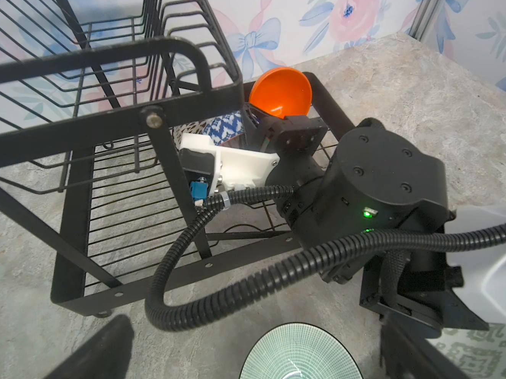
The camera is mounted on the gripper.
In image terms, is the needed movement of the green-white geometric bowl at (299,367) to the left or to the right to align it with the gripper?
Left.
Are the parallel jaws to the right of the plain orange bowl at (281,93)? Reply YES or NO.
NO.
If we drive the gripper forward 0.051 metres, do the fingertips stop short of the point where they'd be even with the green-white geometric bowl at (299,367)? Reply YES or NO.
YES.
